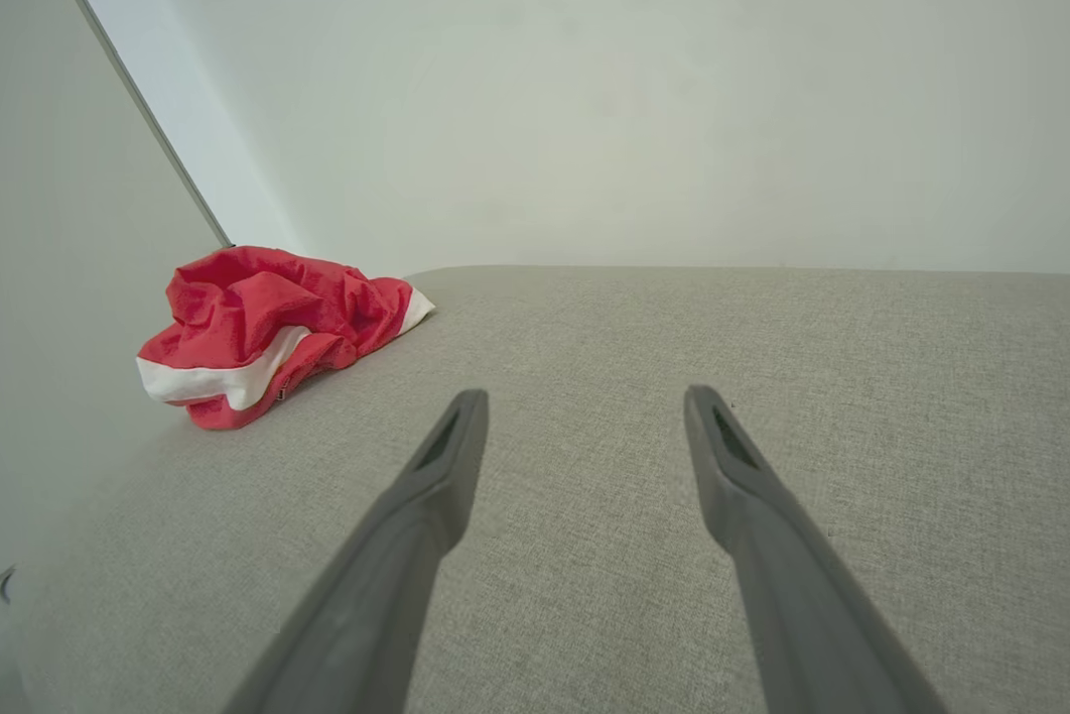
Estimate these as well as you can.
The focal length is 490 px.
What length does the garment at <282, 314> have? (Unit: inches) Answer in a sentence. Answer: The longest visible dimension of the garment at <282, 314> is 7.3 in.
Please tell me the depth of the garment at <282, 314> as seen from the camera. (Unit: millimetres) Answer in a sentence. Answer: The garment at <282, 314> is at a depth of 384 mm.
